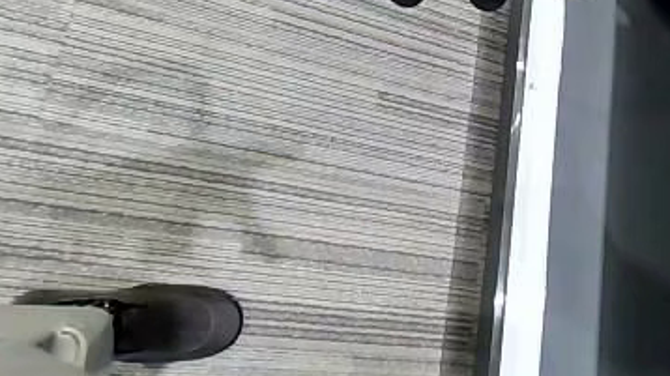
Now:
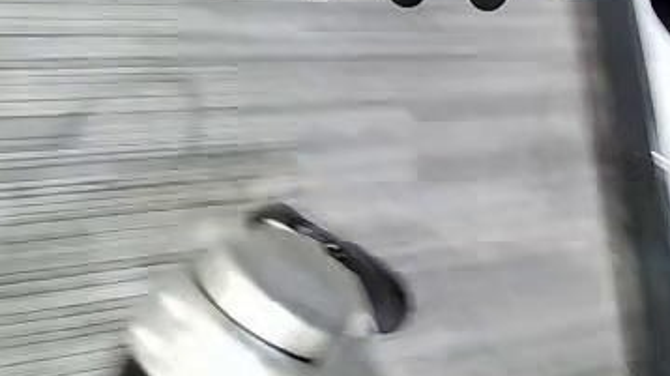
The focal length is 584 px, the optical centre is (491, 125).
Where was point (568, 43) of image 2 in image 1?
[436, 191]
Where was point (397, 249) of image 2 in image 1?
out of view
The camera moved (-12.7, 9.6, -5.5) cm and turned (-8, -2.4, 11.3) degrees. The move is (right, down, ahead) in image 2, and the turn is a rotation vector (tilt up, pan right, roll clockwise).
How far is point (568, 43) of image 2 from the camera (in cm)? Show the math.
Same point in image 1: (436, 191)
Lens distortion: small
Without the rotation = (436, 191) rotated by (8, 2.4, -11.3) degrees = (467, 117)
Parallax in x = 467 − 568 = -101 px
Pixels from centre = 467 − 491 = -24 px
Depth = (focal length × move right − pixels from centre × move ahead) ÷ parallax = (584 × (-12.7) − (-24) × (-5.5)) ÷ (-101) = (-7416.8 − 132) ÷ (-101) = -7548.8 ÷ (-101) = 74.7 cm
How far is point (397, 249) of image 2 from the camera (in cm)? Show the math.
Same point in image 1: out of view, so can't triangulate
Estimated depth ≈ 63.1 cm
